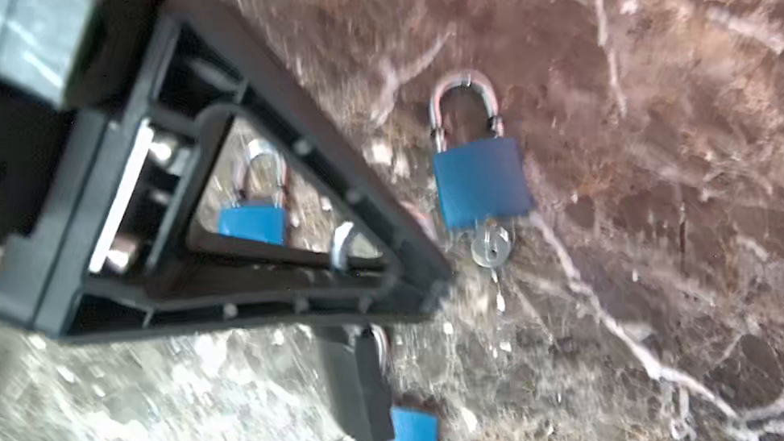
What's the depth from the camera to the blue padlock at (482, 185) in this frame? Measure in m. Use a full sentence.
The z-distance from the camera to the blue padlock at (482, 185) is 0.274 m.
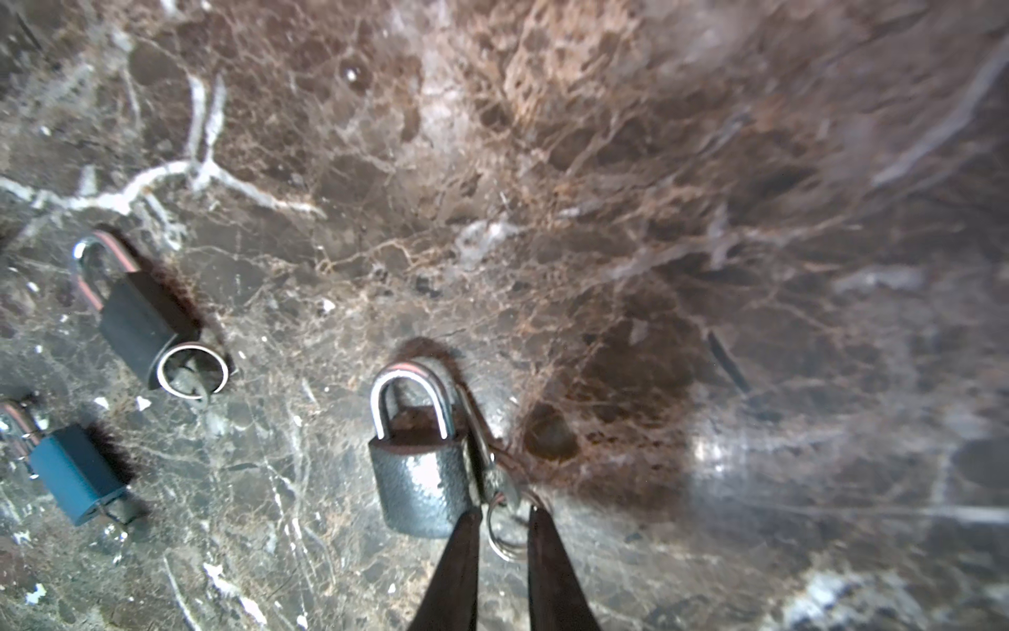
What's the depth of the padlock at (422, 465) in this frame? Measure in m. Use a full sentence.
The z-distance from the camera to the padlock at (422, 465) is 0.101 m.
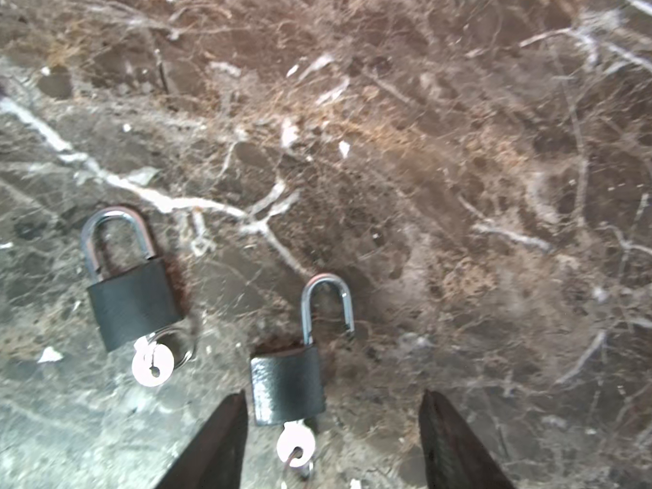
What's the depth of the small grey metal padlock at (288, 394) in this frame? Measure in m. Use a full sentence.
The z-distance from the camera to the small grey metal padlock at (288, 394) is 0.145 m.
